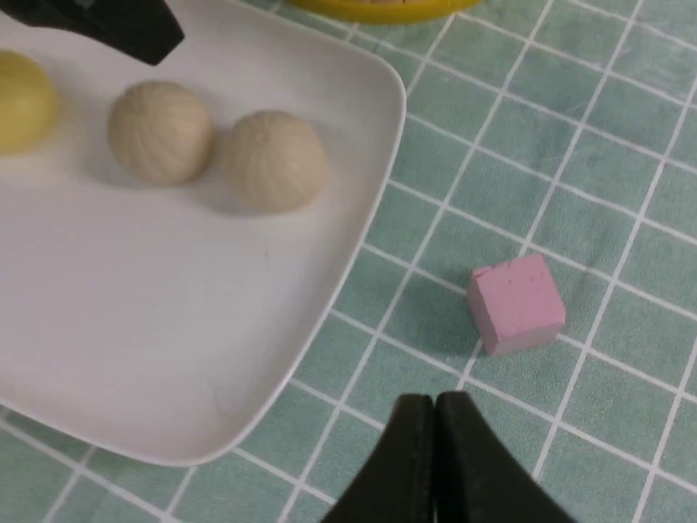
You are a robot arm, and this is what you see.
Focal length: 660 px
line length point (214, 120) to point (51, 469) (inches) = 7.8
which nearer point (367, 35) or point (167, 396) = point (167, 396)
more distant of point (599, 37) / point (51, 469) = point (599, 37)
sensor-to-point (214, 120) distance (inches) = 14.9
